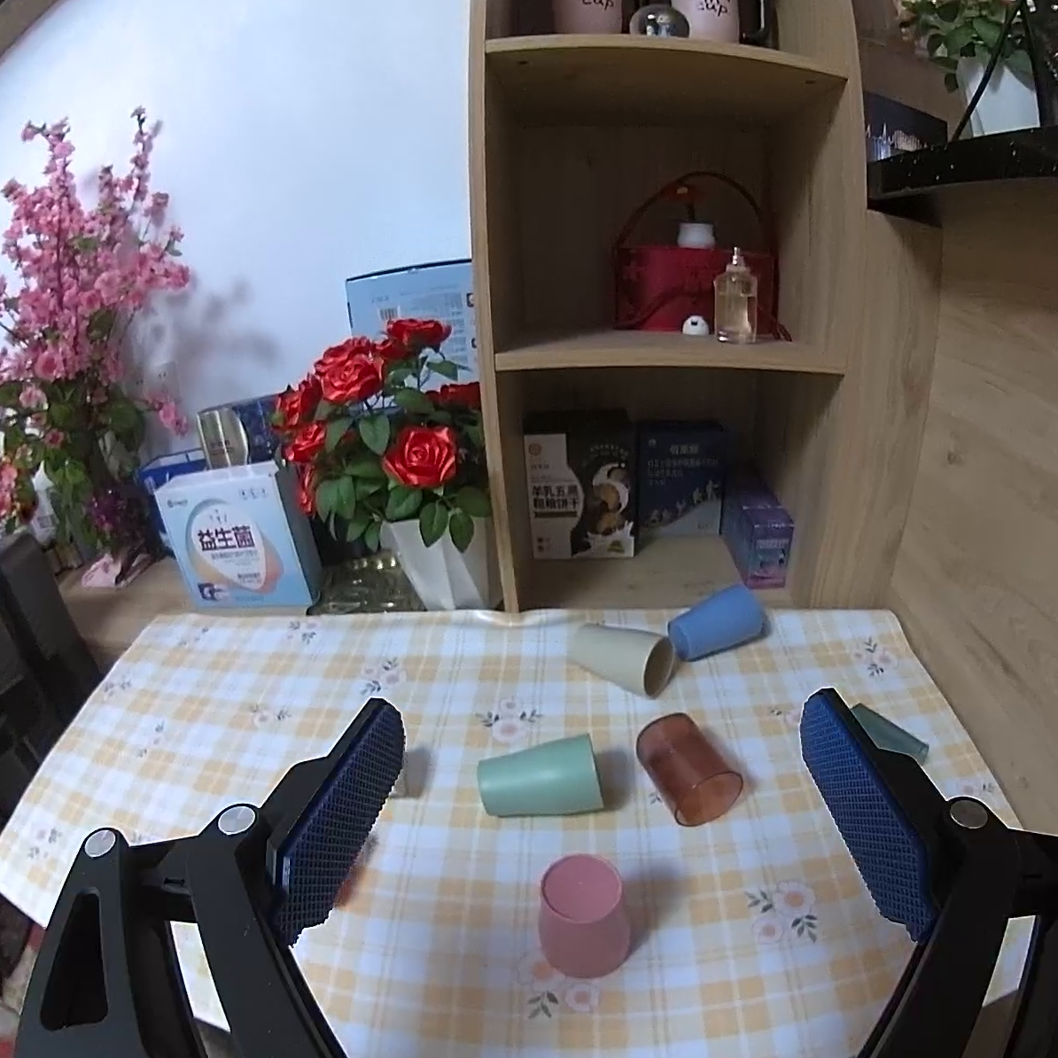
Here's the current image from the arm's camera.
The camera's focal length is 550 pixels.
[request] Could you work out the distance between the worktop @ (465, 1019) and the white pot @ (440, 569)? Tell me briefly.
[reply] Taking depth into account, the worktop @ (465, 1019) and the white pot @ (440, 569) are 21.3 inches apart.
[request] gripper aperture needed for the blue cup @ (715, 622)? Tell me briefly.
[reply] Width-wise, the blue cup @ (715, 622) comes in at 2.8 inches.
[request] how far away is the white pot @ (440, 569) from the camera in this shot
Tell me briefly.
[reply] The white pot @ (440, 569) sits 27.7 inches from the camera.
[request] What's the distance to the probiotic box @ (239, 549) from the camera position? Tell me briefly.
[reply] The distance from the camera to the probiotic box @ (239, 549) is 30.1 inches.
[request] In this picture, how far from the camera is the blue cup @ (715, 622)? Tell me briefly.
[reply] The camera is separated from the blue cup @ (715, 622) by 25.5 inches.
